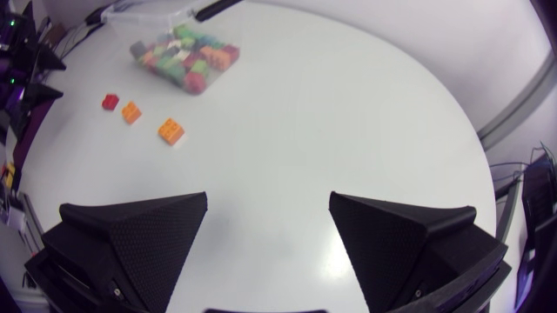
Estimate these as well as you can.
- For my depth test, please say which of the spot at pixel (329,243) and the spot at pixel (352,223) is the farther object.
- The spot at pixel (329,243) lies farther out.
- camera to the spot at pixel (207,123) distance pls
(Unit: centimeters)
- Approximately 31.2 centimeters.
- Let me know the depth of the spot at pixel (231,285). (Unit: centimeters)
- The spot at pixel (231,285) sits about 20.6 centimeters away.
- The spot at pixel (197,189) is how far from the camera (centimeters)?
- That's 26.3 centimeters.
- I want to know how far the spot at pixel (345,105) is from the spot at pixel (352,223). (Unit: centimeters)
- It's about 29.8 centimeters.
